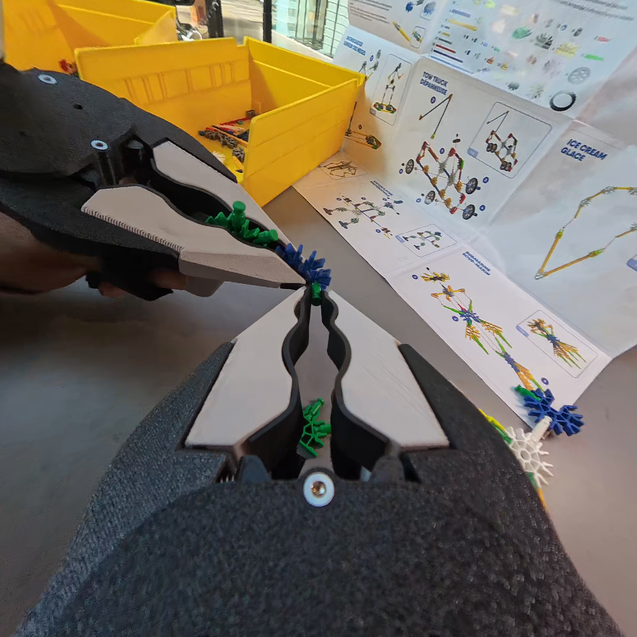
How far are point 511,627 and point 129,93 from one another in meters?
0.483

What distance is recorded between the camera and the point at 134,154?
0.442 feet

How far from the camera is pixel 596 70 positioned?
0.773 ft

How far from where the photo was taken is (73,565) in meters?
0.045

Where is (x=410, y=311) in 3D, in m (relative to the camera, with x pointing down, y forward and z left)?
(-0.007, 0.264, -0.091)

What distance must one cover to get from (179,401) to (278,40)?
5945 millimetres

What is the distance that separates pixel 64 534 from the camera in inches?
5.24

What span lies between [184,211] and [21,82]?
79 millimetres

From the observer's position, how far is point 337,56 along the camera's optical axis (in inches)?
17.14

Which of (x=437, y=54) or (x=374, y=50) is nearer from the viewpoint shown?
(x=437, y=54)

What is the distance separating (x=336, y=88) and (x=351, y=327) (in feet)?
1.205

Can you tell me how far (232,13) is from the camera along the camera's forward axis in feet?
12.950

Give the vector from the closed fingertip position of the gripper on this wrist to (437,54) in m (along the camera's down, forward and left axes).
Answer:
(-0.293, 0.158, -0.139)

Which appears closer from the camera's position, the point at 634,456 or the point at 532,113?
the point at 634,456

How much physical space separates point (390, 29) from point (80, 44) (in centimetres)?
57.2

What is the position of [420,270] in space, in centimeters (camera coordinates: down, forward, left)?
(-5.4, 30.3, -11.5)

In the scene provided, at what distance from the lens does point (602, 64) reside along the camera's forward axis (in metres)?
0.232

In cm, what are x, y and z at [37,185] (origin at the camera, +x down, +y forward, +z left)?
(-5.3, 10.6, 11.2)

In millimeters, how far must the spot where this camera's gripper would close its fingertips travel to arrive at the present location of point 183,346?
121

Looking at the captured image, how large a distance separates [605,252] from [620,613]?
277 mm

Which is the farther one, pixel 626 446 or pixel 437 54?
pixel 437 54

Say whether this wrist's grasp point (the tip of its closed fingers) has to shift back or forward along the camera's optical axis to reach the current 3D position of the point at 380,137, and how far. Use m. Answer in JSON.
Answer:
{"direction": "forward", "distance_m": 0.255}

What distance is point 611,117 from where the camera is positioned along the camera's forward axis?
238 millimetres

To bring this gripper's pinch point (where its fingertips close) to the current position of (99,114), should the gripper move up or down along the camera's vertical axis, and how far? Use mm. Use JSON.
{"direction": "up", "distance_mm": 83}

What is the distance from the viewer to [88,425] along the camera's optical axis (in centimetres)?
16.3

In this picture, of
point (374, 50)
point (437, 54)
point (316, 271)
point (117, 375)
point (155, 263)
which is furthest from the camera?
point (374, 50)

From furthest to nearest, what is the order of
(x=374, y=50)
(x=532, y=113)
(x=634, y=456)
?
(x=374, y=50)
(x=532, y=113)
(x=634, y=456)
